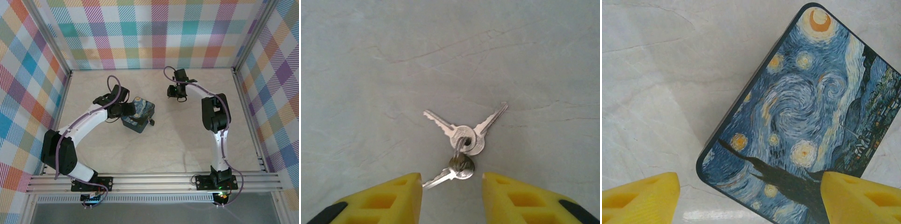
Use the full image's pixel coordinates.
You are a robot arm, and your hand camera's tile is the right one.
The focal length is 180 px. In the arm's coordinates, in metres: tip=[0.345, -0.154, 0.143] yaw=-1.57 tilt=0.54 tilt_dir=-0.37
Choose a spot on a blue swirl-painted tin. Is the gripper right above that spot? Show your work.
Blue swirl-painted tin: at (803, 121)
Where the gripper would land: (736, 161)
Error right in the image ≈ 0.054 m
Error up in the image ≈ 0.029 m
Image right, in the arm's axes = (cos(yaw), sin(yaw)) = (cos(-1.57), sin(-1.57)) = (0.001, -1.000)
Image up, in the arm's axes = (-sin(yaw), cos(yaw)) = (1.000, 0.001)
Move = error right · image right + error up · image up = 0.054 · (0.001, -1.000) + 0.029 · (1.000, 0.001) = (0.029, -0.054) m
Target = tip + move = (0.345, -0.154) + (0.029, -0.054) = (0.374, -0.208) m
Distance to move = √(0.029² + (-0.054)²) = 0.061 m
Lined up (within 0.02 m)? 0.061 ≥ 0.02, so no
